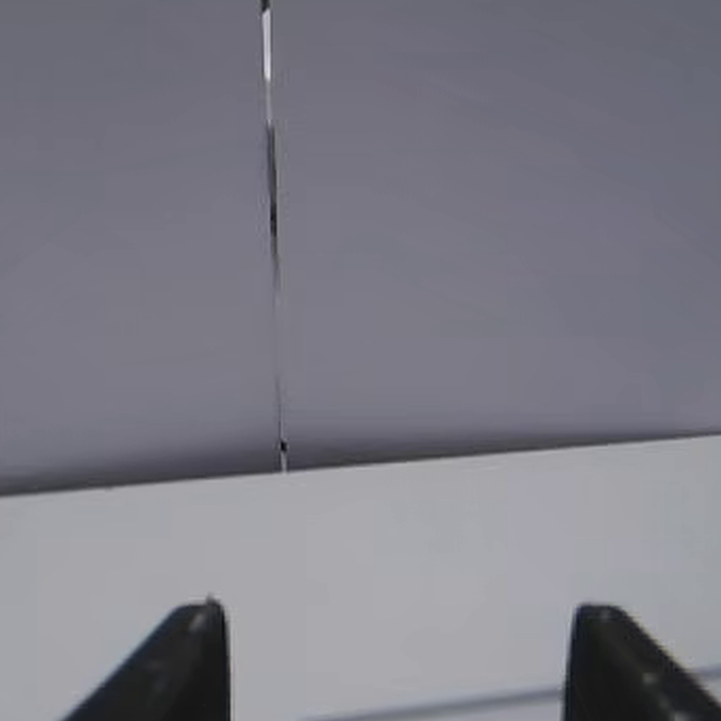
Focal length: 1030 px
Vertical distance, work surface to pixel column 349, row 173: 213 mm.
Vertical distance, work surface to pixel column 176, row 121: 251 mm.
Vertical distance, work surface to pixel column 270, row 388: 70 mm.
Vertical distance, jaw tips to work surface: 339 mm.
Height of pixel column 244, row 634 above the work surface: 0 mm.
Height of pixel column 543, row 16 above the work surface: 294 mm.
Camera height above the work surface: 432 mm.
